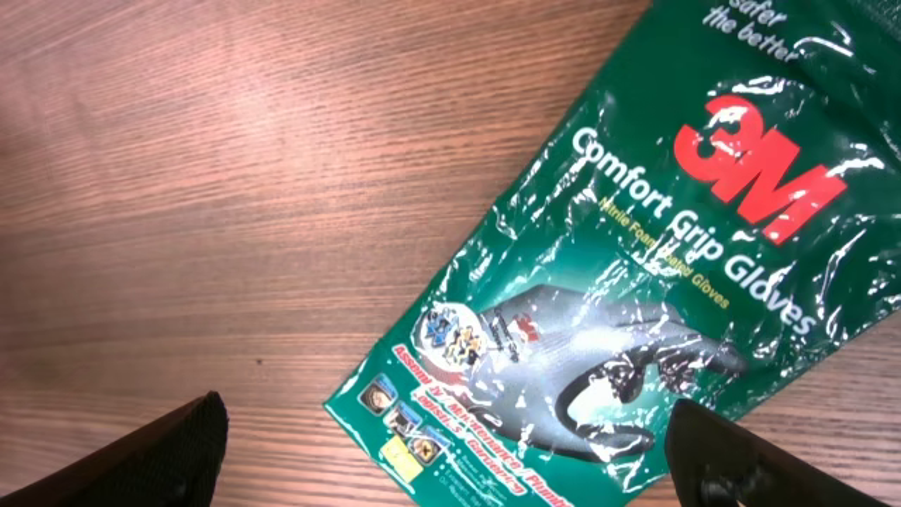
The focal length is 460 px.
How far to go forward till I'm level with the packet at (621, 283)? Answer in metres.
Looks like 0.091 metres.
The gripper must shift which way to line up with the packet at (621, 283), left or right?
The packet at (621, 283)? right.
